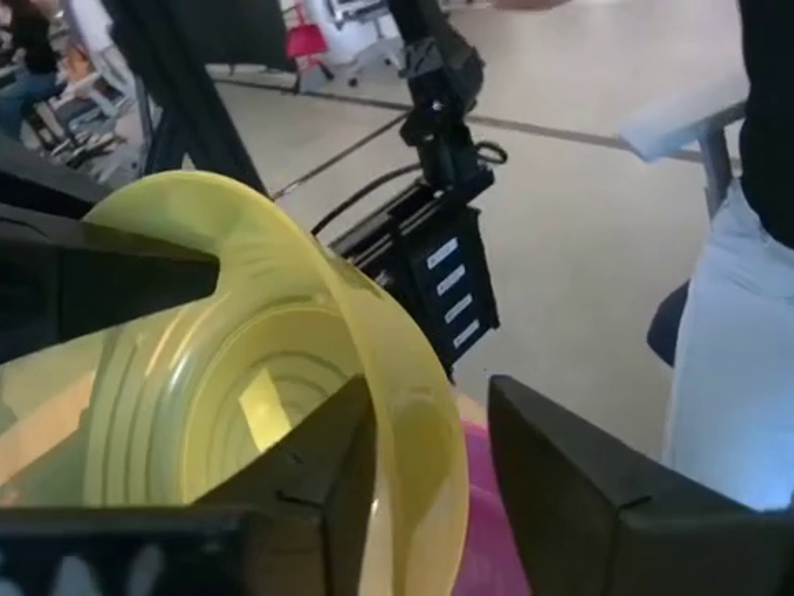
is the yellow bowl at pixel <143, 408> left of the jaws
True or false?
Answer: true
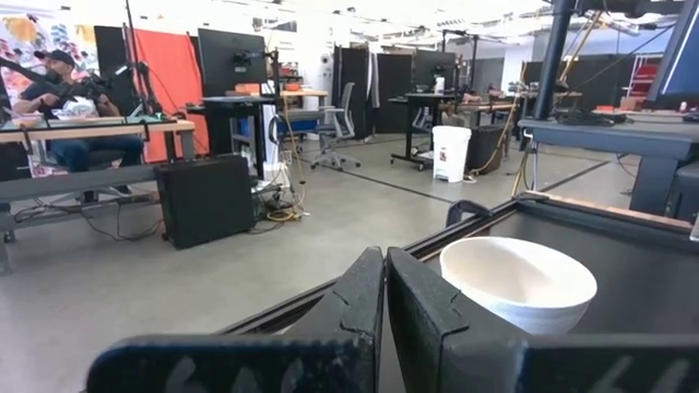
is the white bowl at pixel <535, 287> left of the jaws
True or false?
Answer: false
